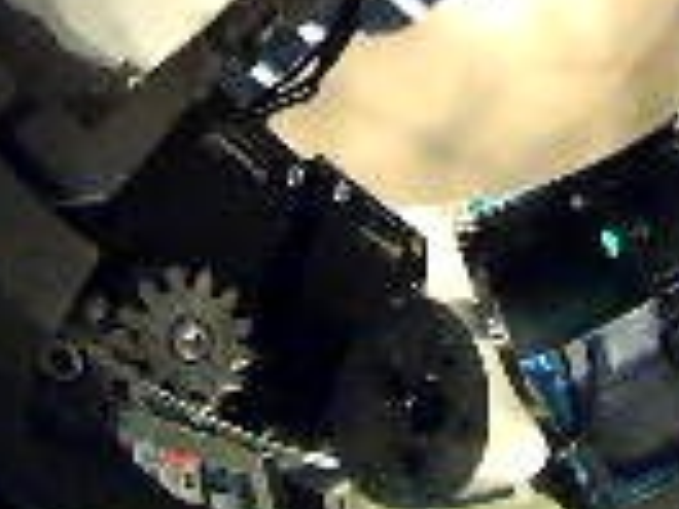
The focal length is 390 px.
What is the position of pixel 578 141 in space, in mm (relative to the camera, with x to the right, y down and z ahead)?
(212, -77, 324)

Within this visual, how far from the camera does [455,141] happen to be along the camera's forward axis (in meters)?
0.292

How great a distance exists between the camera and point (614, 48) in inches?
8.88

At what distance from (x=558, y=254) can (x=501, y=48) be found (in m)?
0.419

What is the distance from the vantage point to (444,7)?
7.14 inches

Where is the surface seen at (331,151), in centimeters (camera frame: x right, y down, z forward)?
(-0.6, -7.1, 28.9)

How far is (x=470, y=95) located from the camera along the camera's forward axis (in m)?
0.248

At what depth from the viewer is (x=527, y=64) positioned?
22.8 cm

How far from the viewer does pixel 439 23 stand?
191 millimetres

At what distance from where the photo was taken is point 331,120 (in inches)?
10.21

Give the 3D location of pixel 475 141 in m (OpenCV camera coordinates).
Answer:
(0.103, -0.079, 0.296)

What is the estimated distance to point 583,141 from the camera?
1.069 ft

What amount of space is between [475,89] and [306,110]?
114 mm

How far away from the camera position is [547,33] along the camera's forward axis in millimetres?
204
